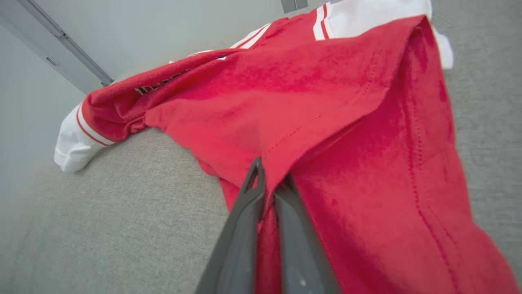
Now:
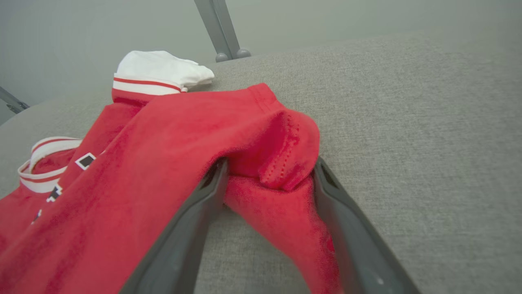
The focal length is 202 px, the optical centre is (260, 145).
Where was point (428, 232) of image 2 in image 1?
out of view
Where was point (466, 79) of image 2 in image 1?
out of view
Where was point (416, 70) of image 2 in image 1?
out of view
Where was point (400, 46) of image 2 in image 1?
out of view
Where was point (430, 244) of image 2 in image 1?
out of view
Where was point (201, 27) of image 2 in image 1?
out of view
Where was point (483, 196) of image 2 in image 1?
out of view
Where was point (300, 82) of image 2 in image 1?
out of view
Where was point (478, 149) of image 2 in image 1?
out of view
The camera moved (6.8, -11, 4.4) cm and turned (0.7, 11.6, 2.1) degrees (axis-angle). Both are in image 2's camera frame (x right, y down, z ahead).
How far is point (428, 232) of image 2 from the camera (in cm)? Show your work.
Same point in image 1: out of view, so can't triangulate
Depth by eye ≈ 10.1 cm
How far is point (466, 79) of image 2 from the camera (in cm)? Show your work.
Same point in image 1: out of view, so can't triangulate
Depth by eye ≈ 15.7 cm
